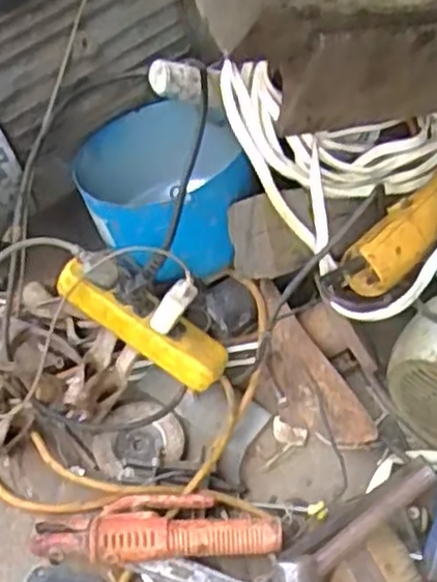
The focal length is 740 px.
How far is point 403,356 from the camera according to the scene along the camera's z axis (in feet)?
2.342

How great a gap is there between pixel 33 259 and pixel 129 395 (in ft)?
0.651

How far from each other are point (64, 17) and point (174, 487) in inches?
20.80

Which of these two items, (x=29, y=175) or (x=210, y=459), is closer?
(x=210, y=459)

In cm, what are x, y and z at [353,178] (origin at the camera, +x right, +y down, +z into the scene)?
(14.7, -11.7, 81.9)

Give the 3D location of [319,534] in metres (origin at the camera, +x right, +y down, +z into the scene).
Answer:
(0.099, 0.241, 0.703)

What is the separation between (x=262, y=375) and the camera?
2.806ft

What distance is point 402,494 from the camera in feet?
2.218

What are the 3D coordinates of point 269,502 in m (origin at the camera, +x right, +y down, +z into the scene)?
(0.055, 0.228, 0.773)

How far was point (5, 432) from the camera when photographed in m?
0.821

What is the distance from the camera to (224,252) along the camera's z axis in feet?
2.839

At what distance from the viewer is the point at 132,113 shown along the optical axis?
93.2 cm

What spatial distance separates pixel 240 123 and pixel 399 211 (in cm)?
18.8

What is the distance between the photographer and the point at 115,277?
2.650 ft

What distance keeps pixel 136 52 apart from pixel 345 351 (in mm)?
415

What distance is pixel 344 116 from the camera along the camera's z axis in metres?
0.792

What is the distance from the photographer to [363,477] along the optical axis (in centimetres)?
78.3

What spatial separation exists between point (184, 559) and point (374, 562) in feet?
0.618

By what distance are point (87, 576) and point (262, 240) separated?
0.389 m

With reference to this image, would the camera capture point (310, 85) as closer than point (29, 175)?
Yes
